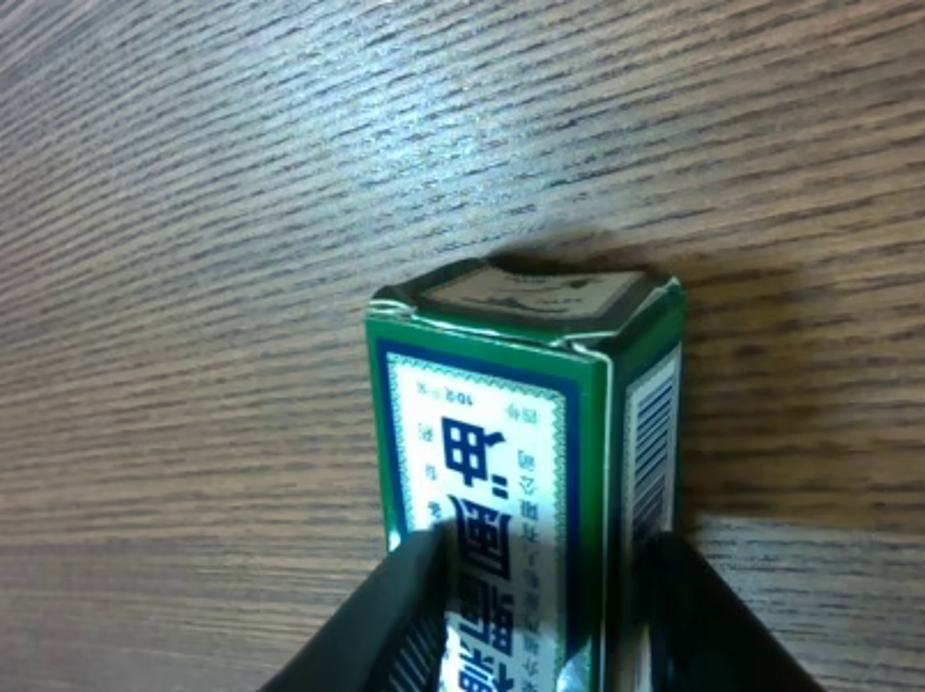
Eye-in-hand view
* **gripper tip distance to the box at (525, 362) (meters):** 0.033
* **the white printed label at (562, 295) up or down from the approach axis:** up
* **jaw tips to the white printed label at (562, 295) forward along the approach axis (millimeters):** 10
